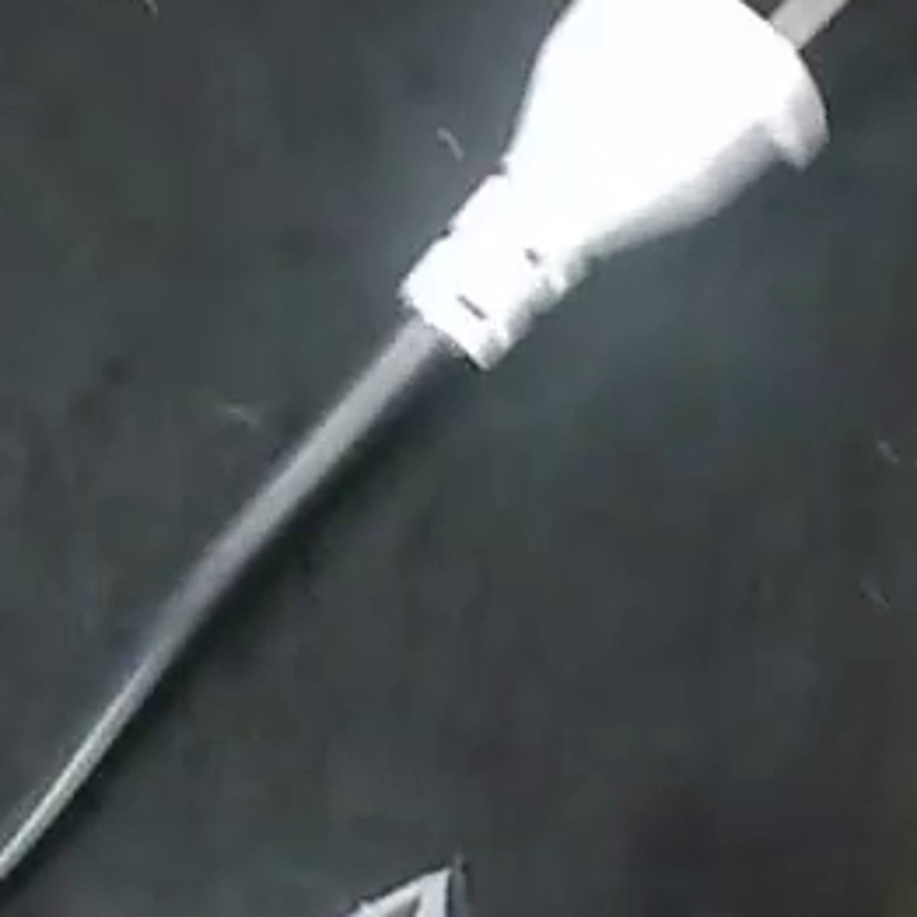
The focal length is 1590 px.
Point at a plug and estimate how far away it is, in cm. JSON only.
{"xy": [673, 92], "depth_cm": 14.3}
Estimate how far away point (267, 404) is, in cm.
15.9
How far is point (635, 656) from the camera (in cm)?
14.6
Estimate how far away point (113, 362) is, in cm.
16.4
